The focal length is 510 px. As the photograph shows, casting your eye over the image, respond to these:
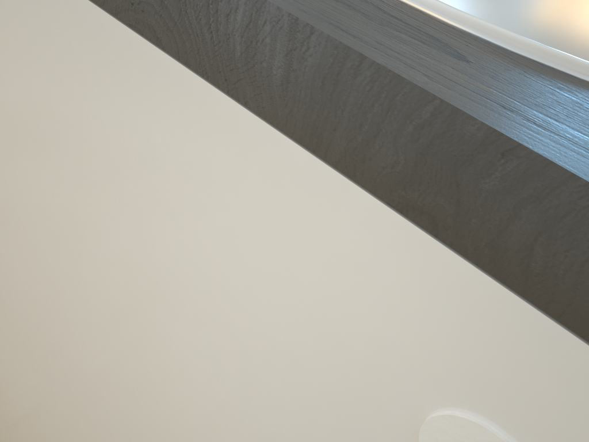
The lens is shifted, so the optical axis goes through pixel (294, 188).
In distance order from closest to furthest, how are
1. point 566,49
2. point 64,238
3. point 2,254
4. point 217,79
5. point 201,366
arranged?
point 217,79, point 201,366, point 64,238, point 2,254, point 566,49

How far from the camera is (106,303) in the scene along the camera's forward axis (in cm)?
33

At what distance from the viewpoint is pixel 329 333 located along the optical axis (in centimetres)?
21

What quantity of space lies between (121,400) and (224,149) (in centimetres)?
27

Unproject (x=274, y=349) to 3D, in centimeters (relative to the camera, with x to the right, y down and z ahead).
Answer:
(-1, 7, 23)

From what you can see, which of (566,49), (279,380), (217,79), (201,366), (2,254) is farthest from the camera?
(566,49)

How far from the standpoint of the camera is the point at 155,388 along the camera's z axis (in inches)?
13.1

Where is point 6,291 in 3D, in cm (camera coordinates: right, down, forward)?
(-26, 9, 46)

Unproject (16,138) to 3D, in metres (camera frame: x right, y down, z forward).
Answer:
(-0.18, -0.03, 0.33)

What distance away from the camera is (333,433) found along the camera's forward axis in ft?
0.75

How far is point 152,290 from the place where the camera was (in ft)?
0.94

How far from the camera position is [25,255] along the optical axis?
15.7 inches

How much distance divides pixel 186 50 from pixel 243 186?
0.19 ft

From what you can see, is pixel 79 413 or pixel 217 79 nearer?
pixel 217 79

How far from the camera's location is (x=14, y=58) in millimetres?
292

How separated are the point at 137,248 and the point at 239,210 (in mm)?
95

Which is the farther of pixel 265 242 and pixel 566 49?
pixel 566 49

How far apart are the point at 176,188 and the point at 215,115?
0.05 metres

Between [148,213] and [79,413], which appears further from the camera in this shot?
[79,413]

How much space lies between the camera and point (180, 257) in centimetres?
26

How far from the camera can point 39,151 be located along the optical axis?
314mm

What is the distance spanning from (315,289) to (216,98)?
0.28ft

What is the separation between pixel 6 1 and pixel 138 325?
0.20 meters
